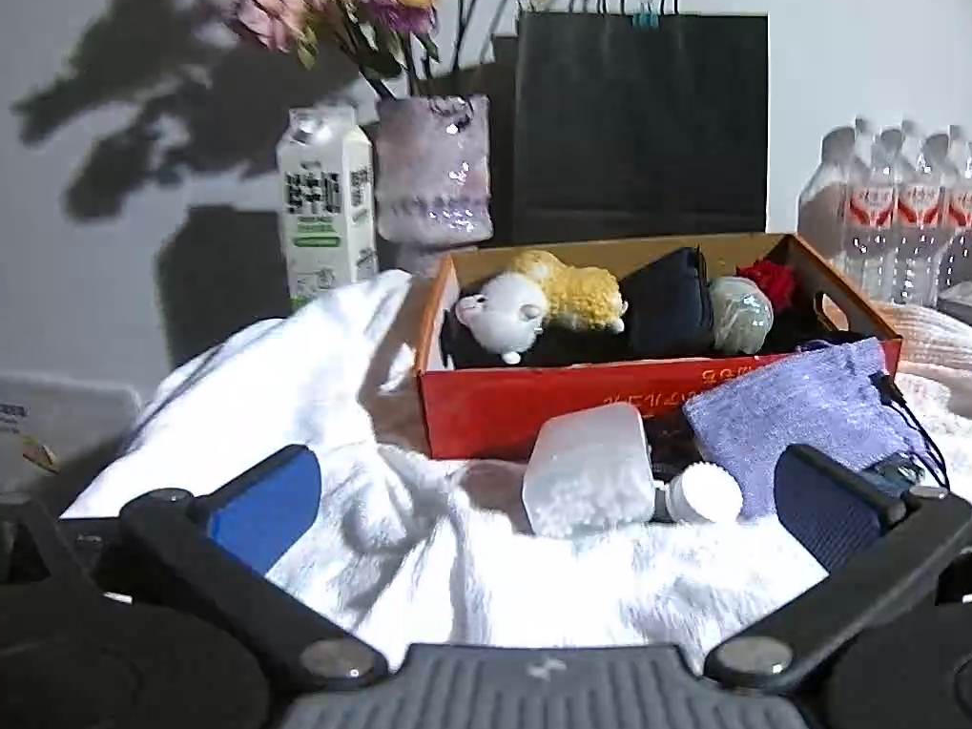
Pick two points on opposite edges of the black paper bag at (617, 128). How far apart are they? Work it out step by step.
Real size ≈ 25.2 cm
Opposite edges: (513, 127), (767, 131)
Size in the image = √((767 - 513)² + (131 - 127)²) = 254 px
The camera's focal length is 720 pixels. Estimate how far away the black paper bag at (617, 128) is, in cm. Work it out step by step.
Depth = focal length · real size / size in the image = 720 · 25.2 / 254 = 71.4 cm
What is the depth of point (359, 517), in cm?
37.7
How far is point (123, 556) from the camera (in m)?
0.079
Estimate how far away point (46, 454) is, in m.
0.964
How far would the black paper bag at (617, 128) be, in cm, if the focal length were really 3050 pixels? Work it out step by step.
Depth = focal length · real size / size in the image = 3050 · 25.2 / 254 = 302.6 cm
